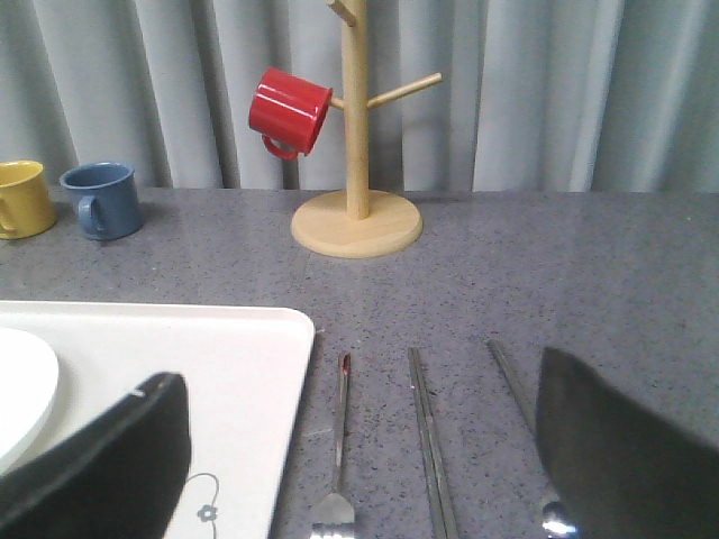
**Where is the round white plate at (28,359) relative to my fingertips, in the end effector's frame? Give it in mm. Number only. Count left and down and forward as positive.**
[+256, +154, +274]

